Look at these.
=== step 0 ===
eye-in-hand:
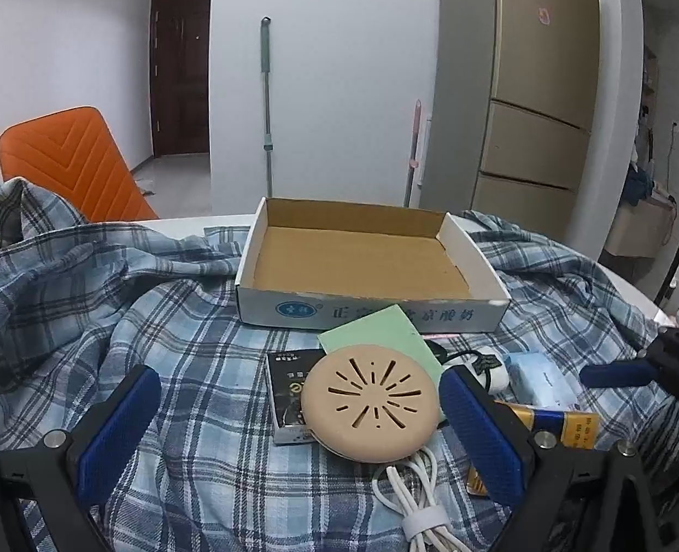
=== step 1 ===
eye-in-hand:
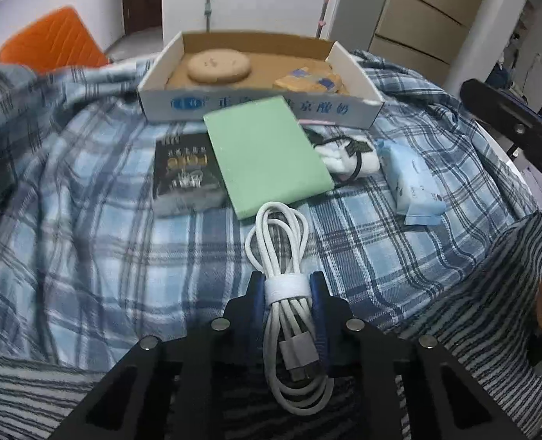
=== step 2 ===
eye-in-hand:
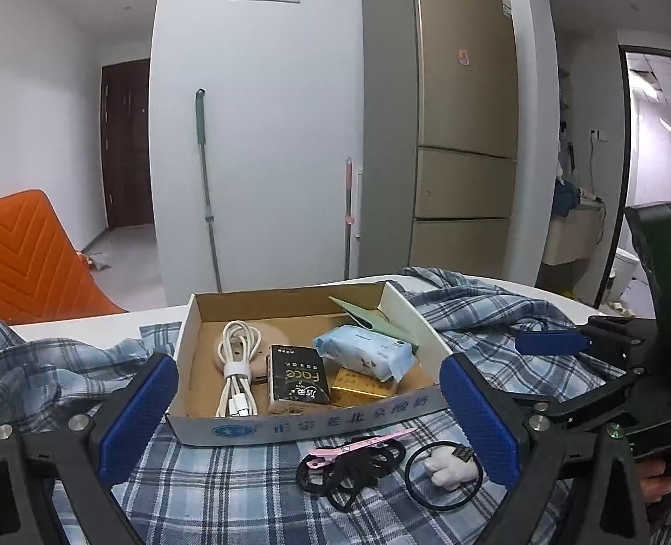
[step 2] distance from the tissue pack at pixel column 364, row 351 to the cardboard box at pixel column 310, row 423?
I get 0.073 m.
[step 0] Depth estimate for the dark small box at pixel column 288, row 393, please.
It's about 0.196 m away.
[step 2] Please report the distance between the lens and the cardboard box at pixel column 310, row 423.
It's roughly 0.210 m from the lens.
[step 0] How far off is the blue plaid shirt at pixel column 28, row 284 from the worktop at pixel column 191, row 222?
That's roughly 0.285 m.
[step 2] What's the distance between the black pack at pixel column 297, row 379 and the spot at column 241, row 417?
I'd say 0.065 m.
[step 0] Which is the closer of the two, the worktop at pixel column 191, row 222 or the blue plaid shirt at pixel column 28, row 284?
The nearer one is the blue plaid shirt.
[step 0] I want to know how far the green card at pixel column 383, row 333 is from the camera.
It's about 0.242 m away.
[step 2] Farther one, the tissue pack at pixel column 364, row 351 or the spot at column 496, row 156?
The spot at column 496, row 156 is further away.
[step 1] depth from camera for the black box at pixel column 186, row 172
Roughly 0.150 m.
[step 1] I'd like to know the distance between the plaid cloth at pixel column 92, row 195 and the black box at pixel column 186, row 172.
Estimated: 0.090 m.
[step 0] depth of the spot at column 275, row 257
Roughly 0.361 m.
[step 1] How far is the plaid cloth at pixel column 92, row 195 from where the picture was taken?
It's about 0.154 m away.
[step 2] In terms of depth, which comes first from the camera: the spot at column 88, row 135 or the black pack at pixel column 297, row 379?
Closer: the black pack at pixel column 297, row 379
